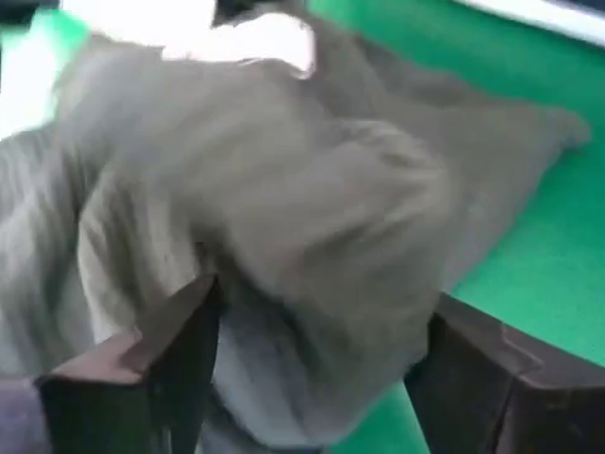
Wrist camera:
> Is the spot at 455,434 less than 100 mm away from where the picture was taken?
Yep.
> From the spot at 455,434, how far is the spot at 398,435?
67 mm.
> how far away is the spot at 538,302 from the spot at 523,254
20 mm.
> Please tell me the depth of the spot at 538,302 as seen from the camera.
156 mm.
